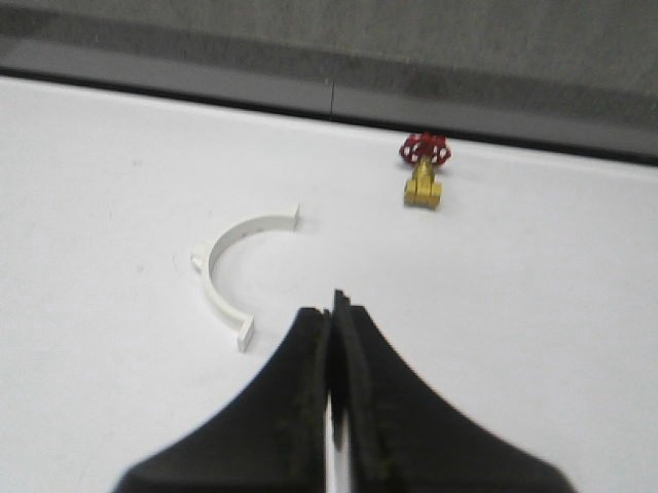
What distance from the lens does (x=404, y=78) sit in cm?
54.0

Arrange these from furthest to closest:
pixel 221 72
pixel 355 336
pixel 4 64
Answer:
pixel 4 64, pixel 221 72, pixel 355 336

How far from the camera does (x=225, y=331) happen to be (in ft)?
1.296

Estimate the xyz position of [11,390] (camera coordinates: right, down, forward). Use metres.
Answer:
(-0.220, 0.116, 0.351)

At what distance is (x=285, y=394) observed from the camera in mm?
80

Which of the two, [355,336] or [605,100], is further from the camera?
[605,100]

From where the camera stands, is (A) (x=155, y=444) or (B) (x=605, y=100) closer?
(A) (x=155, y=444)

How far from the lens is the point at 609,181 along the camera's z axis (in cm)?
55.2

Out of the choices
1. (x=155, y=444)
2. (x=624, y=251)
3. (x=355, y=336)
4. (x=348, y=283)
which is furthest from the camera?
(x=624, y=251)

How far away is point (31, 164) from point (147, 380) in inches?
10.88

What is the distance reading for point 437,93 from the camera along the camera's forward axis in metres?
0.550

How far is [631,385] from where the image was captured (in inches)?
15.19

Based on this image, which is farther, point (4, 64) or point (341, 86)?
point (4, 64)

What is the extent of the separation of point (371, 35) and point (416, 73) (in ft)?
0.203

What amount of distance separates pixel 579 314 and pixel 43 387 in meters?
0.417

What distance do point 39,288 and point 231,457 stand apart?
1.352 ft

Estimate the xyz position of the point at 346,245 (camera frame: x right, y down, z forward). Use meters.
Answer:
(0.016, 0.020, 0.462)

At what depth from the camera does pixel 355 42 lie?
1.749ft

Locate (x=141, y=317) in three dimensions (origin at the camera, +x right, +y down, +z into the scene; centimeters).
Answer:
(-14.8, 7.4, 39.7)

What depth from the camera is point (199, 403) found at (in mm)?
355

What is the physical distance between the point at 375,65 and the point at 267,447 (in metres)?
0.509

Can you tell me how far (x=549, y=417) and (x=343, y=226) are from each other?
9.01 inches

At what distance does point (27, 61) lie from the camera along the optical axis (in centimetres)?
59.8
